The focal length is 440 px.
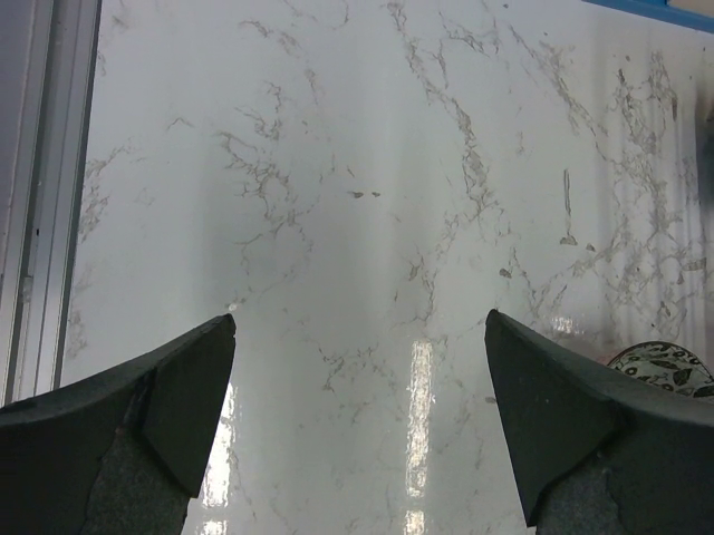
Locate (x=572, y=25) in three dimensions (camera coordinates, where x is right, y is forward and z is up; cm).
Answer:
(17.3, 35.7, 20.1)

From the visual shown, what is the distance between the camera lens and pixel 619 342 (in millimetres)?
348

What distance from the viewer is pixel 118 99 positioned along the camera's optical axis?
0.901 feet

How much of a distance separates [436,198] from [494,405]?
157 mm

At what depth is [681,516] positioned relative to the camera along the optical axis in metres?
0.062

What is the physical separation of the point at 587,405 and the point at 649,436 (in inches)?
0.70

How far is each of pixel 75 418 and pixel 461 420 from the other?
0.284 metres

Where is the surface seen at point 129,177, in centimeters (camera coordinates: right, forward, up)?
(-14.7, 27.3, 5.7)

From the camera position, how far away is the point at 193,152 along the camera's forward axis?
0.283 m

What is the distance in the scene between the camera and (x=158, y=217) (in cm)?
27.6

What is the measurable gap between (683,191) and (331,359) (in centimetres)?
33.2

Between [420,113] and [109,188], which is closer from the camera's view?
[109,188]

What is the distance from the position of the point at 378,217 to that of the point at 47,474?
26.1 centimetres

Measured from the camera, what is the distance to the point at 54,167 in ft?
0.885

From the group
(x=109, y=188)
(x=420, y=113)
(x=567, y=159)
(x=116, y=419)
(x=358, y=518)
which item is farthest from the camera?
(x=567, y=159)

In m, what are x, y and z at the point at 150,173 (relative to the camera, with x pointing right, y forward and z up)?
(-0.136, 0.276, 0.061)

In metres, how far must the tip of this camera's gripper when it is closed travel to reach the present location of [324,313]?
0.149

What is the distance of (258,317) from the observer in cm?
28.6

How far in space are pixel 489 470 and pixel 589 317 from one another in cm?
14.2

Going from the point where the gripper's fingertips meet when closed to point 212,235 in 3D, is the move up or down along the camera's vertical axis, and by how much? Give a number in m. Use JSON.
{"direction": "up", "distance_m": 0.040}

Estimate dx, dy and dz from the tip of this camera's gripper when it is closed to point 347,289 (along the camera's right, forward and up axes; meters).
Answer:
(-0.009, 0.151, 0.005)

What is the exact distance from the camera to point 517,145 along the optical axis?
33.8 centimetres

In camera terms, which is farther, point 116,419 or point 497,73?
point 497,73

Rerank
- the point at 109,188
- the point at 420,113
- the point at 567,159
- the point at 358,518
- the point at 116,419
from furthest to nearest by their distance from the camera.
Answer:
the point at 567,159 > the point at 420,113 > the point at 358,518 > the point at 109,188 > the point at 116,419

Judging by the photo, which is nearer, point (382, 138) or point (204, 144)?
point (204, 144)

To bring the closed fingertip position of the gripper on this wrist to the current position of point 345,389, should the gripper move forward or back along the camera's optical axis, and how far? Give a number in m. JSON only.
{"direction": "forward", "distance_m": 0.147}

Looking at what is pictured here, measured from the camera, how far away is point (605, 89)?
360 mm
